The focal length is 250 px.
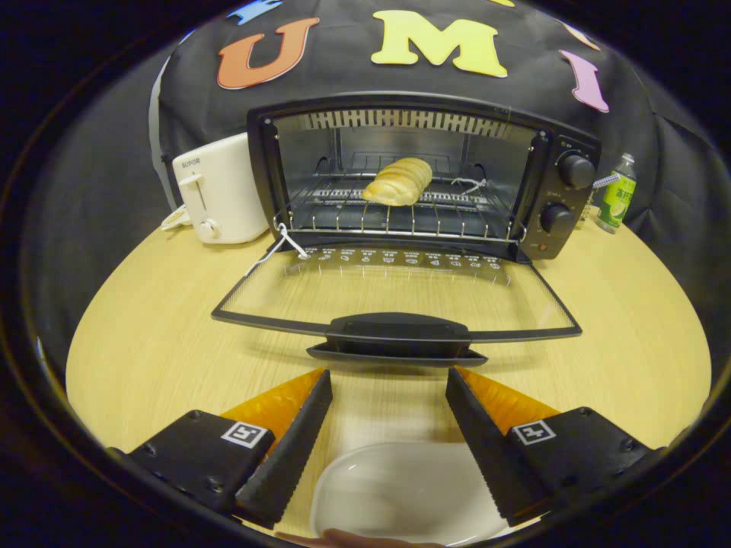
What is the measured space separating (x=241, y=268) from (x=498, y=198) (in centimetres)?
30.2

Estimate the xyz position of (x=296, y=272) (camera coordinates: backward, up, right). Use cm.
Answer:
(-24.7, 0.3, -7.0)

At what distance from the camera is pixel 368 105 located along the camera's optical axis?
0.145 meters

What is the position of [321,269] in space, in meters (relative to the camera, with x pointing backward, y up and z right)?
(-0.249, 0.006, -0.044)

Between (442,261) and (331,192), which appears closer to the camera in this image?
(442,261)

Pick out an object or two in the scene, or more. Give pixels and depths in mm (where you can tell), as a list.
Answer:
- white dish (403, 492)
- bread roll (397, 181): 199 mm
- door handle (397, 329): 139 mm
- wooden table (148, 343)

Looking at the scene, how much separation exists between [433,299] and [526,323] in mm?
89

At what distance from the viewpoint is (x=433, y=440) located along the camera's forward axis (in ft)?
0.384

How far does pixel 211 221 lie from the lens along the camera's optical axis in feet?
0.856

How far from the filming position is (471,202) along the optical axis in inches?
10.67

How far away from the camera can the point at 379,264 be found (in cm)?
25.2

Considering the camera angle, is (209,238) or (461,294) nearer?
(461,294)

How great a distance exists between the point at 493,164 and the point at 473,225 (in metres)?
0.104

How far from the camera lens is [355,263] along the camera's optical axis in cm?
25.4

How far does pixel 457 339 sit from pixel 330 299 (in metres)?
0.119

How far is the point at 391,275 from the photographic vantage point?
237 mm

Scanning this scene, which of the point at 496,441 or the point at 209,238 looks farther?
the point at 209,238

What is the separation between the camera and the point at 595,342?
0.154 metres
